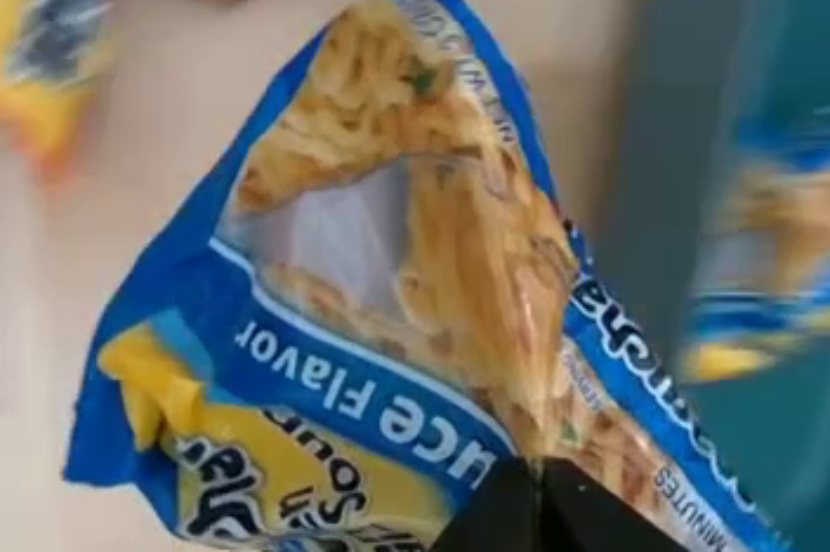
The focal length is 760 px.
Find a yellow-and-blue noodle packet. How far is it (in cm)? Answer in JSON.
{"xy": [366, 336], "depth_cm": 11.3}
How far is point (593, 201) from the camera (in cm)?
26.8
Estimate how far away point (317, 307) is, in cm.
11.4
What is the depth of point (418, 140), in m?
0.11
